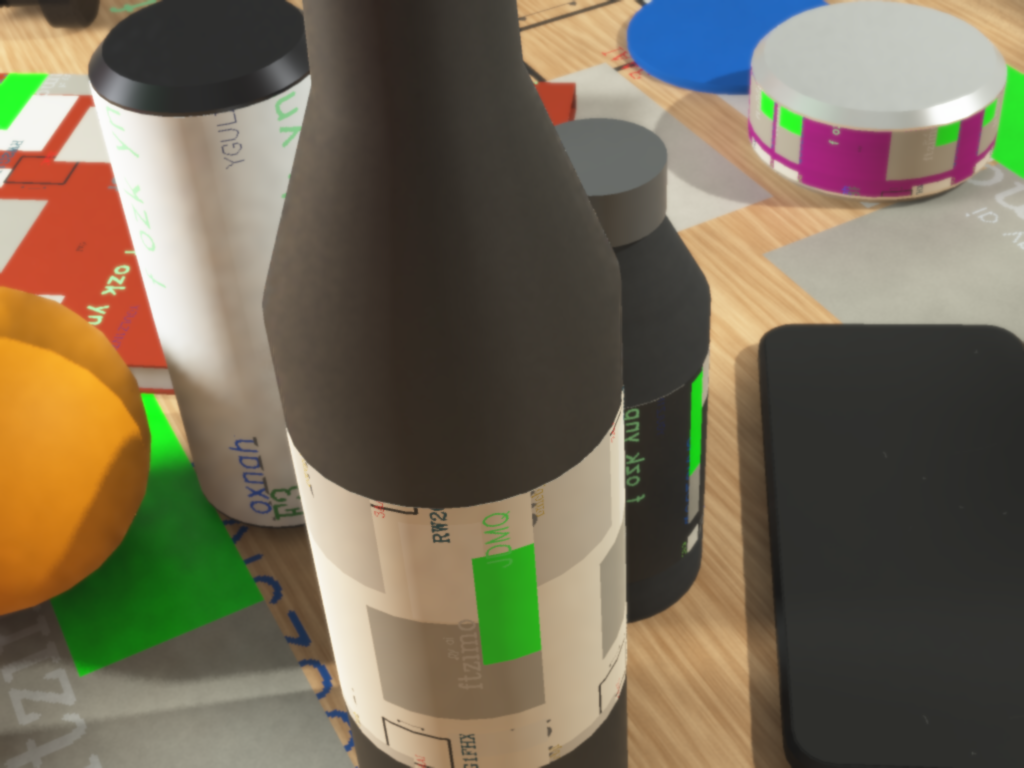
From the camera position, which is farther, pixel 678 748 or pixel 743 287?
pixel 743 287

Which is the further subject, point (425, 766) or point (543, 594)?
point (425, 766)

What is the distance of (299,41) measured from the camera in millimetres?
326

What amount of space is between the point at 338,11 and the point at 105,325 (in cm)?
27.3

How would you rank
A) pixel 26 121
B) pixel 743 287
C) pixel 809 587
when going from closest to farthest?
pixel 809 587 → pixel 743 287 → pixel 26 121

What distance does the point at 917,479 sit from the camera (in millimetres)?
389

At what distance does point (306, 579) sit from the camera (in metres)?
0.386

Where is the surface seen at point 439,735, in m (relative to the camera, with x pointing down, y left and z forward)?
(0.067, 0.014, 0.282)

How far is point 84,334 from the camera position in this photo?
365 millimetres

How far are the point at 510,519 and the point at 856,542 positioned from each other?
15.6cm

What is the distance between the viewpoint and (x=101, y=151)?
532mm

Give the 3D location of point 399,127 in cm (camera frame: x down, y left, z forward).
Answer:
(-3.6, 1.6, 21.1)

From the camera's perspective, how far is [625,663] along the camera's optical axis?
30.6 cm

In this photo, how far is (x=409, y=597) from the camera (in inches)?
10.12

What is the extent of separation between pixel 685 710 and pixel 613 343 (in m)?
0.135

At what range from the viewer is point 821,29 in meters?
0.520
